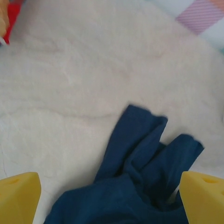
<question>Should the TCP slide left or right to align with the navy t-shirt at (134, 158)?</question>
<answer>I'd say right.</answer>
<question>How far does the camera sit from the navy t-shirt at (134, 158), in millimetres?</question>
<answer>It's roughly 339 mm from the lens.</answer>
